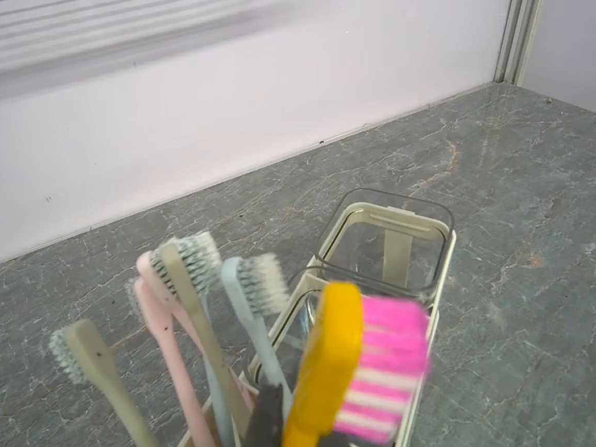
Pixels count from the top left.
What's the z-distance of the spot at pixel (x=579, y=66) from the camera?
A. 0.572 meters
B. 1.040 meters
A.
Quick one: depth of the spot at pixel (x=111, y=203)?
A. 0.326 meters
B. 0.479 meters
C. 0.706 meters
B.
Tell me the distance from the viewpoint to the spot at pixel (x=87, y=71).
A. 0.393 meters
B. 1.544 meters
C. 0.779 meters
A.
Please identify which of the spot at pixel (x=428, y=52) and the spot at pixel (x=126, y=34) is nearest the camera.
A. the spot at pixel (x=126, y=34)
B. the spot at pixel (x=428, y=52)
A.
